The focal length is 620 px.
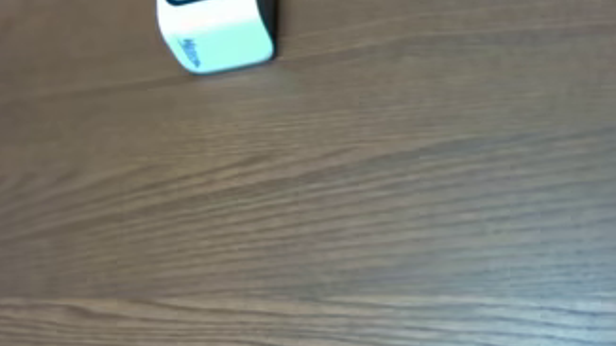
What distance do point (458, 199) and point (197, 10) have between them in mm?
266

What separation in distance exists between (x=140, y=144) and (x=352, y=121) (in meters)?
0.20

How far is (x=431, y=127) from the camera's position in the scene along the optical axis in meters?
0.46

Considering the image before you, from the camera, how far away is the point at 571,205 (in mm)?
396

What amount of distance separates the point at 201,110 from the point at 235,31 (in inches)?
3.05

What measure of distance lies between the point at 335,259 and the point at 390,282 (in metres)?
0.04

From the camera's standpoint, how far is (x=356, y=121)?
1.605ft

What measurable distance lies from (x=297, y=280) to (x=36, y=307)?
22.8 centimetres

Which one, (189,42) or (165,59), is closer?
(189,42)

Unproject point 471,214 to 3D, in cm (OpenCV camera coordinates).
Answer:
(11.4, 2.9, 41.8)

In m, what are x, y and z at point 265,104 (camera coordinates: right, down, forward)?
(-0.035, -0.057, 0.530)

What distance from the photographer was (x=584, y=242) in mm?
381

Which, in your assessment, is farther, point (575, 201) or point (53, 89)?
point (53, 89)

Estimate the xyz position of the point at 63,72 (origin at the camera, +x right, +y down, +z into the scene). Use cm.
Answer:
(-24.5, -10.0, 64.4)

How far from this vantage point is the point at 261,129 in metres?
0.52

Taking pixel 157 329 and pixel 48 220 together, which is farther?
pixel 48 220

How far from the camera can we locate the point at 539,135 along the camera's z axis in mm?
429

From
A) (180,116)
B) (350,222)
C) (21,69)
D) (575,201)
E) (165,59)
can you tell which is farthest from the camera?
(21,69)

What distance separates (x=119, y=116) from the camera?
1.920 ft

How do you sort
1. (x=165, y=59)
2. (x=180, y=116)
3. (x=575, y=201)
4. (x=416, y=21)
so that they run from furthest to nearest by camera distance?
(x=165, y=59)
(x=180, y=116)
(x=416, y=21)
(x=575, y=201)

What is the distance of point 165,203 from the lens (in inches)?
20.32

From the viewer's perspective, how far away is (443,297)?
0.40 m

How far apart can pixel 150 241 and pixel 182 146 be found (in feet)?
0.29
